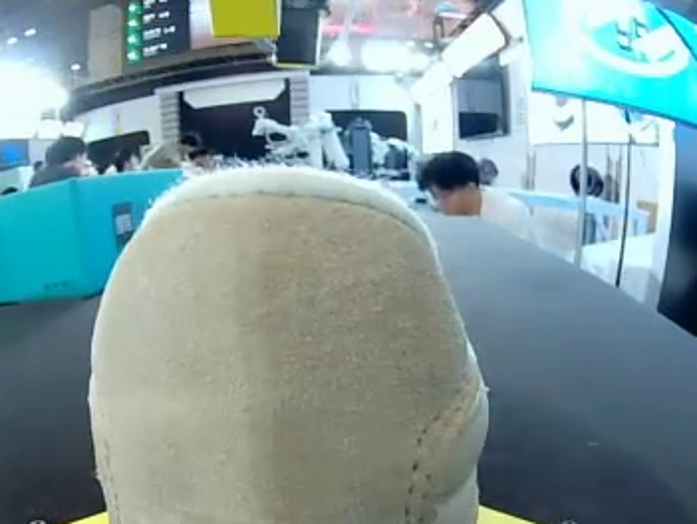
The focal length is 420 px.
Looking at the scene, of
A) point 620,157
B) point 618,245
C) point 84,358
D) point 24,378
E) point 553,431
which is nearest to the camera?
point 553,431

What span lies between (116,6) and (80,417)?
7.40m

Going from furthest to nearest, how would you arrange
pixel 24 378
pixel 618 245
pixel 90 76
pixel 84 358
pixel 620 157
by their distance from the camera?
pixel 90 76 → pixel 620 157 → pixel 618 245 → pixel 84 358 → pixel 24 378

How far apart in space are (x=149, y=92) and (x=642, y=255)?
6373 millimetres

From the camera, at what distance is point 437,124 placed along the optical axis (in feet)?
18.56

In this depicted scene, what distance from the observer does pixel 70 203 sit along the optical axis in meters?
0.39

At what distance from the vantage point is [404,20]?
5352 millimetres

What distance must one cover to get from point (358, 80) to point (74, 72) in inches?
172.24

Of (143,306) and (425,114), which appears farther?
(425,114)

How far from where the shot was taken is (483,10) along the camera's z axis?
189.36 inches

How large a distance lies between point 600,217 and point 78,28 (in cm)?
718.1

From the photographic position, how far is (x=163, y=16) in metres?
5.21

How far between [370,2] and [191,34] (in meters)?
2.61

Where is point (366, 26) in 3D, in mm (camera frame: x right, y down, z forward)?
(333, -3439, 5414)

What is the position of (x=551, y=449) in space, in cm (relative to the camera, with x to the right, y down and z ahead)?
(10.3, 8.6, 17.5)

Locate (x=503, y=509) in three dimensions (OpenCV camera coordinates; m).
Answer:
(0.065, 0.094, 0.138)

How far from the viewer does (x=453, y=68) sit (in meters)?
5.36

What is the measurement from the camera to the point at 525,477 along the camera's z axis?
0.16 metres

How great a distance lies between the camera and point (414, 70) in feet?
18.26

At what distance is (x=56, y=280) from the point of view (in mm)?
407

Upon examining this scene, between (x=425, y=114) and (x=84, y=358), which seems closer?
(x=84, y=358)

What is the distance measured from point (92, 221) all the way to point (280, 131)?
3.06 meters

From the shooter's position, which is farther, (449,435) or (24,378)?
(24,378)
